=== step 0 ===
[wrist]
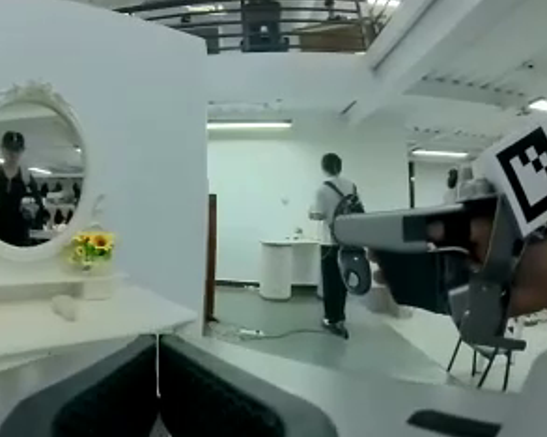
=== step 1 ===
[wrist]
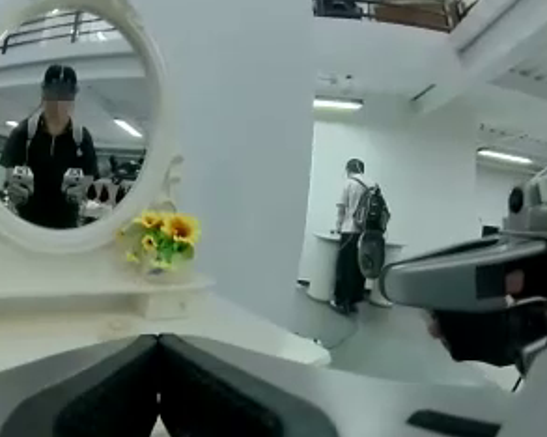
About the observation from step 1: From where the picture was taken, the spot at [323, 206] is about 4.04 meters away.
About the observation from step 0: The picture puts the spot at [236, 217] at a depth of 4.31 meters.
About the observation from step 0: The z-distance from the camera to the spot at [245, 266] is 4.33 meters.
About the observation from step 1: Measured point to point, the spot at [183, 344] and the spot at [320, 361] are 0.60 meters apart.
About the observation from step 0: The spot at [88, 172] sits 0.94 meters from the camera.
